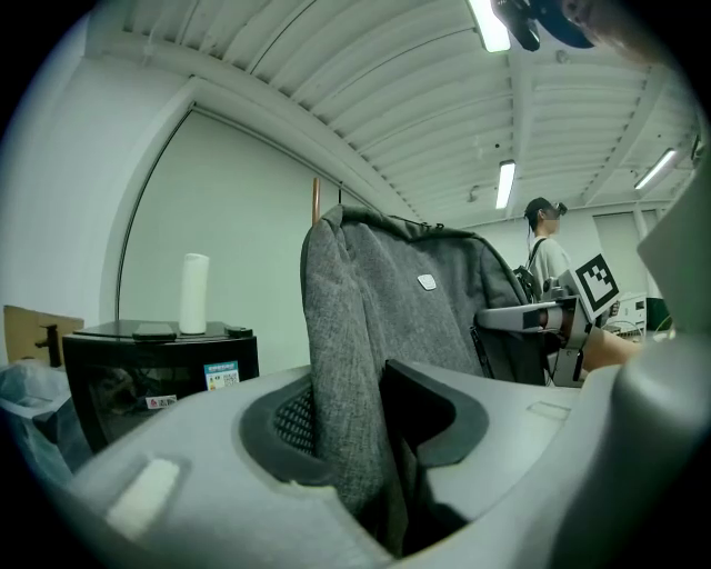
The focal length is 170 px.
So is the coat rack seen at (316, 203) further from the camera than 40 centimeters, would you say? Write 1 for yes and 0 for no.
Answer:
1
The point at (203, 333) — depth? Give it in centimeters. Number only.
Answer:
27.5
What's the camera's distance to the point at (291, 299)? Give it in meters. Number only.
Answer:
1.279
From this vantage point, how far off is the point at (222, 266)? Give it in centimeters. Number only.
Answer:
89.5
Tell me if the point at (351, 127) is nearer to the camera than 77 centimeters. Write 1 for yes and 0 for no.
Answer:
0
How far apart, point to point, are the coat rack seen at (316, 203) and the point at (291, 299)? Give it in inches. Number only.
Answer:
32.8
